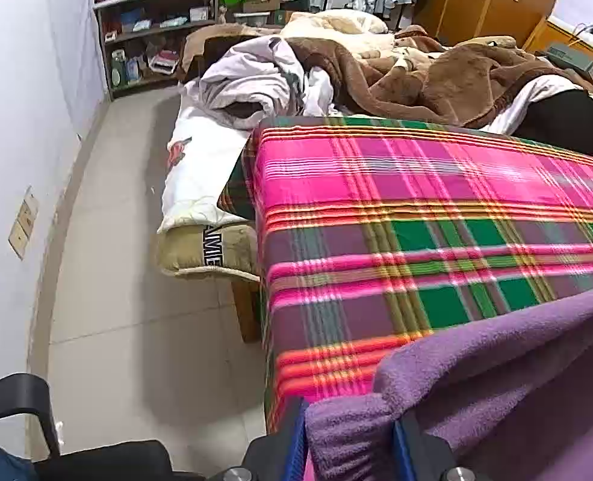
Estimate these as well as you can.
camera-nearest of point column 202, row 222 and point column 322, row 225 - Point column 322, row 225
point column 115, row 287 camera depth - 1102mm
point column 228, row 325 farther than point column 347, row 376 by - 797mm
